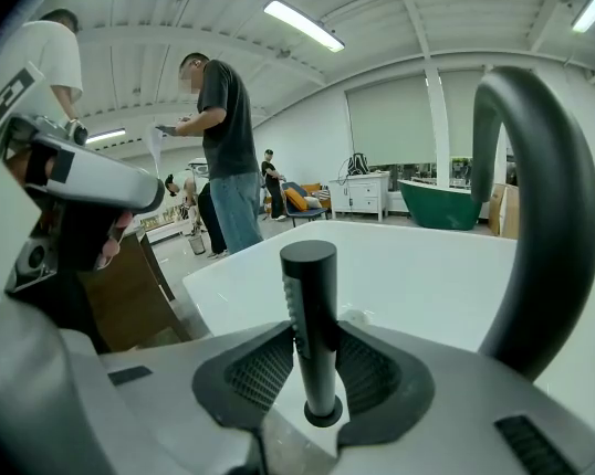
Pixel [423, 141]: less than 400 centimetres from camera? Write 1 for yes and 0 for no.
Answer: 1
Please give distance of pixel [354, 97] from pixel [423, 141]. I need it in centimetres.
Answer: roughly 151.2 centimetres
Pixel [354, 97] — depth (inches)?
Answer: Its depth is about 95.7 inches.
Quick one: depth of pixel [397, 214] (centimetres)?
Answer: It's roughly 260.2 centimetres from the lens.
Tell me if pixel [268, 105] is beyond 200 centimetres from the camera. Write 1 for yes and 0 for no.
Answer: 1
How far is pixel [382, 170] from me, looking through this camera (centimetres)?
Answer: Its depth is about 266.4 centimetres.
